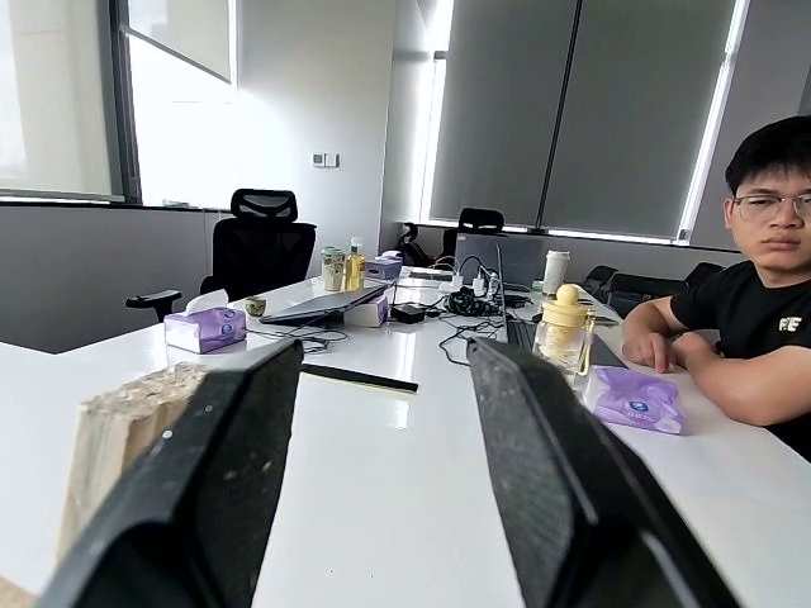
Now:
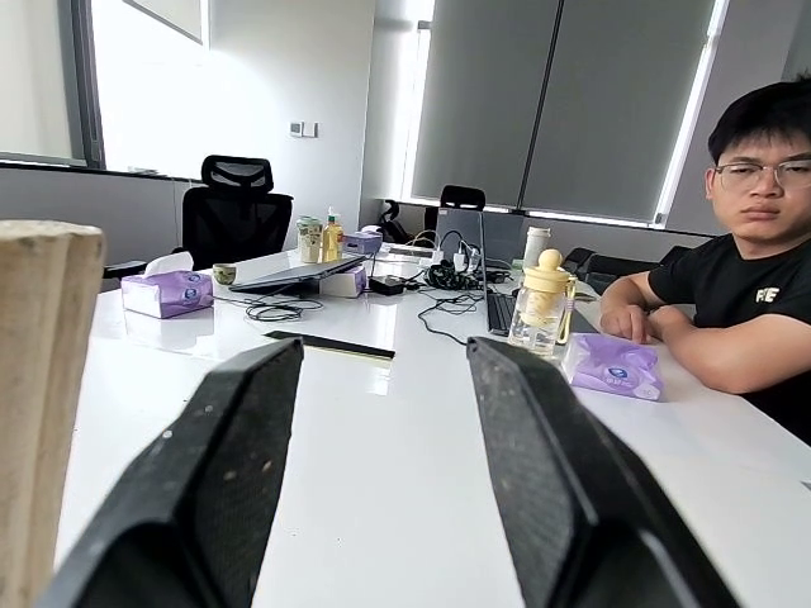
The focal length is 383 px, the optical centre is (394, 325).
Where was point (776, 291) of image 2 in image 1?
[798, 321]
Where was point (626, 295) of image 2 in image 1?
[648, 322]
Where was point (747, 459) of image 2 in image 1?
[768, 496]
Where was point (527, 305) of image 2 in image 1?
[546, 339]
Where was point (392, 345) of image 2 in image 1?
[413, 376]
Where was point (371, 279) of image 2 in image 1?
[393, 307]
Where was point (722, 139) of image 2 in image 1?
[740, 172]
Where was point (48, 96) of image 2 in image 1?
[90, 138]
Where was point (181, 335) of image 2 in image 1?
hidden
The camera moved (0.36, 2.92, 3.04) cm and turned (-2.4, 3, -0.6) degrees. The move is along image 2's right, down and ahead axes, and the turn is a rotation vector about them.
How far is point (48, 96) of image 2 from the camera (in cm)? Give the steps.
Same point in image 1: (90, 138)
Lens distortion: small
Without the rotation = (90, 138) rotated by (2.4, -3, 0.6) degrees = (51, 105)
Disparity in y = 105 - 96 = 9 px, too small to triangulate
Depth ≈ 148.1 cm
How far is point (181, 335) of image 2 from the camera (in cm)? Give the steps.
Same point in image 1: hidden, so can't triangulate
Depth ≈ 60.1 cm
